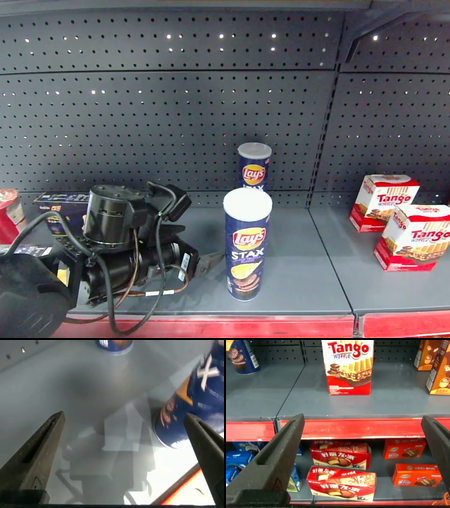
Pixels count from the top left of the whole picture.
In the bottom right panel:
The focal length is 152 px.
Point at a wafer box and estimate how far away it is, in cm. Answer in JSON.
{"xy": [346, 365], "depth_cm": 34.6}
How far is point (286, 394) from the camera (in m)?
0.404
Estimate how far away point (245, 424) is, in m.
0.331
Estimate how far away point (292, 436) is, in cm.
9.7
